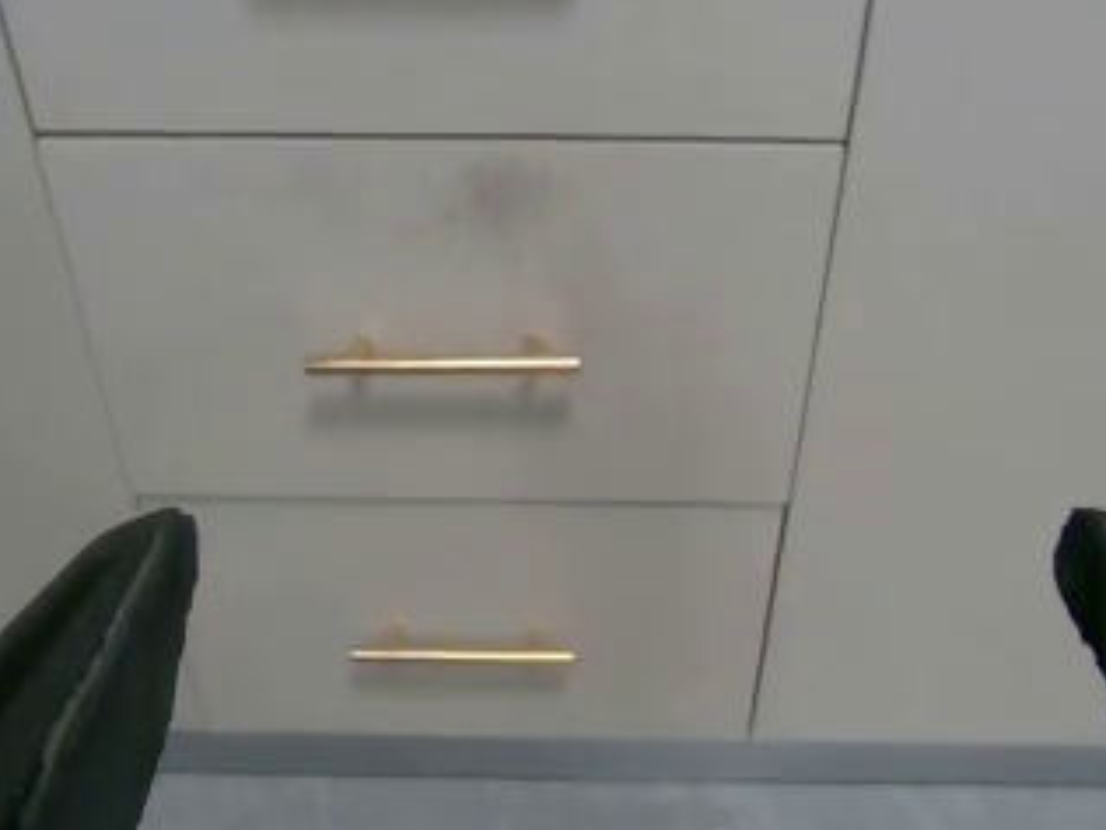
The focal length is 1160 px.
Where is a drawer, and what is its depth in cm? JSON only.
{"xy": [243, 36], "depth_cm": 53.9}
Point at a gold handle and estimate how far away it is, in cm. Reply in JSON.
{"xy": [358, 362], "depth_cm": 63.7}
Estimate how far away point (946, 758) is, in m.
0.952
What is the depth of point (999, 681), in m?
0.812
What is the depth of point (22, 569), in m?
0.779
